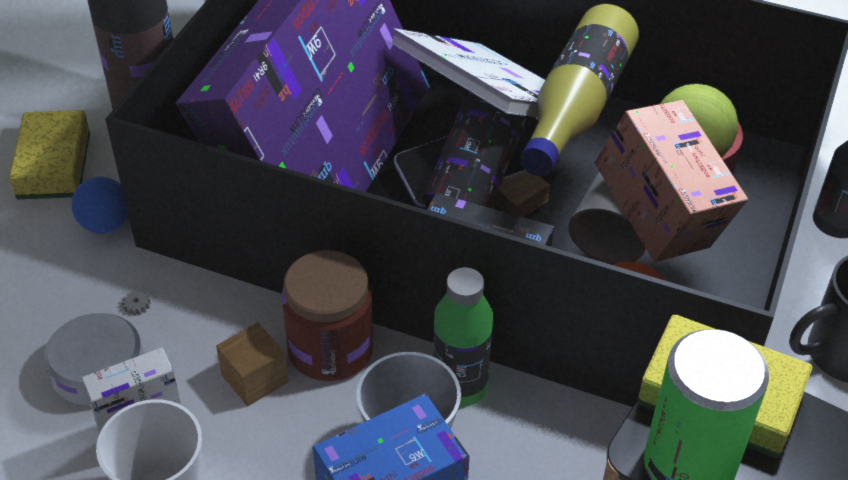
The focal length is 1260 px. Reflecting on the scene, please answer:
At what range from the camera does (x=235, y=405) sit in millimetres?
1126

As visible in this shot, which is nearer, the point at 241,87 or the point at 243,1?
the point at 241,87

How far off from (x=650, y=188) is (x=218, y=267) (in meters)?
0.42

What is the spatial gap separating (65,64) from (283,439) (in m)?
0.58

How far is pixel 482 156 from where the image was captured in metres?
1.21

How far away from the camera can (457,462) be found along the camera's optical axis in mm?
907

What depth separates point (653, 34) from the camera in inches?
52.27

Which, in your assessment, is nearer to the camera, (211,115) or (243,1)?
(211,115)

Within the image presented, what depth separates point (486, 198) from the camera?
47.79 inches

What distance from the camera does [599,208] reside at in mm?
1125

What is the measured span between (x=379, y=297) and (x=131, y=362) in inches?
9.30

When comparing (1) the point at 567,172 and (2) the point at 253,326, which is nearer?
(2) the point at 253,326

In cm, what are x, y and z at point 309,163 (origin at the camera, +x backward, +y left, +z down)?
(-119.2, 10.8, -7.2)

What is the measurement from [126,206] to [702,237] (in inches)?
21.28

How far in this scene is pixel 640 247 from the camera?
1.16 meters

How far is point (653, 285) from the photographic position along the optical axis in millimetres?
1007

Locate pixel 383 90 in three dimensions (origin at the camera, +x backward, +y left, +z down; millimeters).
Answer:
(-1302, 42, -154)
